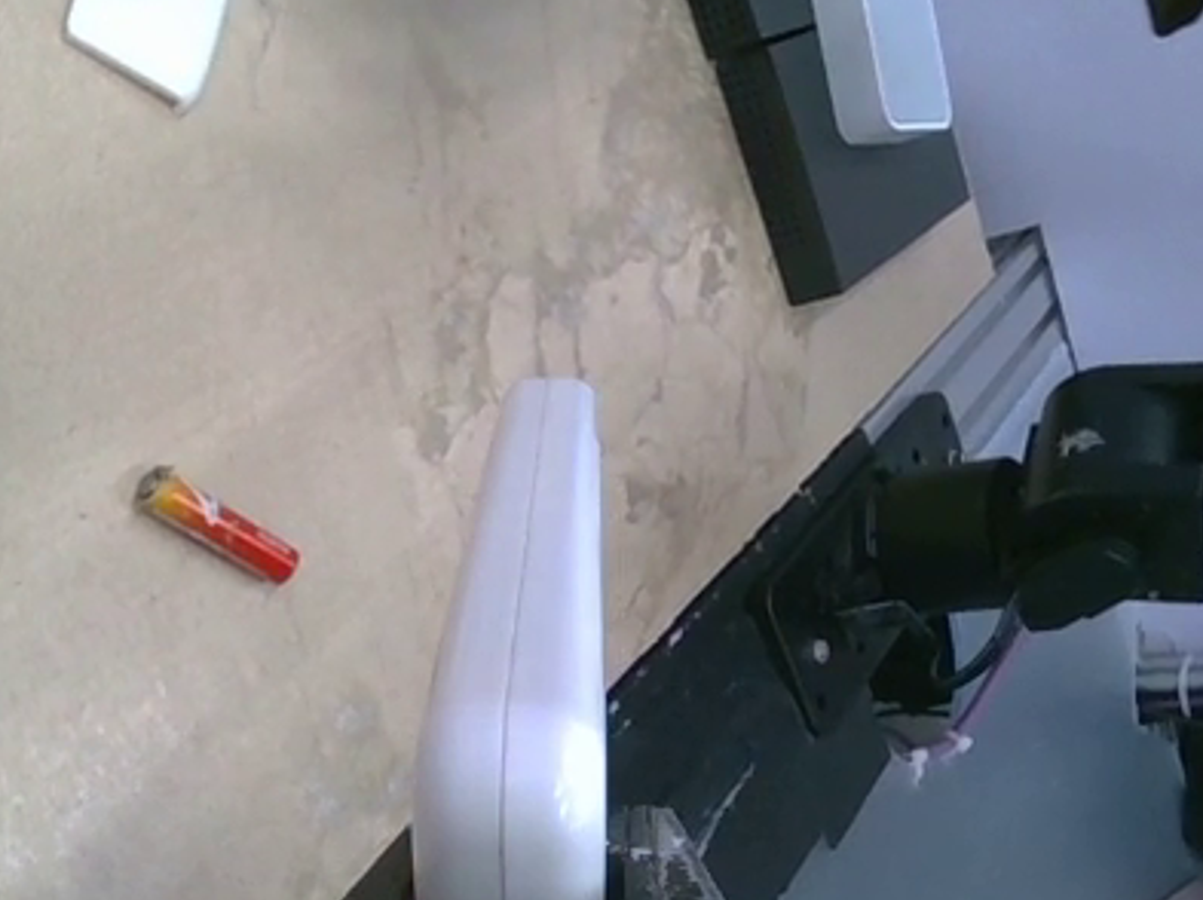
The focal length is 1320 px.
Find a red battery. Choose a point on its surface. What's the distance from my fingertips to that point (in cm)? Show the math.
Where the fingertips would meet: at (546, 828), depth ≈ 14.8 cm
Red battery: at (179, 506), depth ≈ 30.5 cm
Ahead = object depth − fingertip depth = 30.5 − 14.8 = 15.7 cm
Right of the fingertips ≈ -9.4 cm
Down from the fingertips ≈ -4.9 cm
Straight-line distance = √(ahead² + right² + down²) = √(15.7² + (-9.4)² + (-4.9)²) = 18.9 cm
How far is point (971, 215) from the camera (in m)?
0.71
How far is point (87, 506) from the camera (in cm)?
29.7
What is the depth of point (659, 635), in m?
0.46
